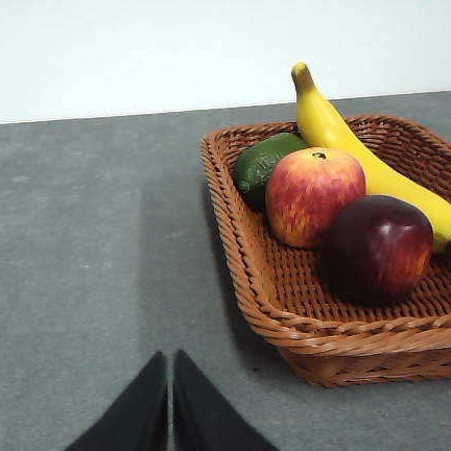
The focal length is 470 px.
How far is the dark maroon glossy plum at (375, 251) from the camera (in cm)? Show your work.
Real span ≈ 6.7 cm
Edges: (358, 304), (393, 198)
Span in the image = √((393 − 358)² + (304 − 198)²) = 112 px
Distance = focal length × real span ÷ span in the image = 470 × 6.7 ÷ 112 = 28.1 cm
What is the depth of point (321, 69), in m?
0.70
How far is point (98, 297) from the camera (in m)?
0.34
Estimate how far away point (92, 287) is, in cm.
34.8
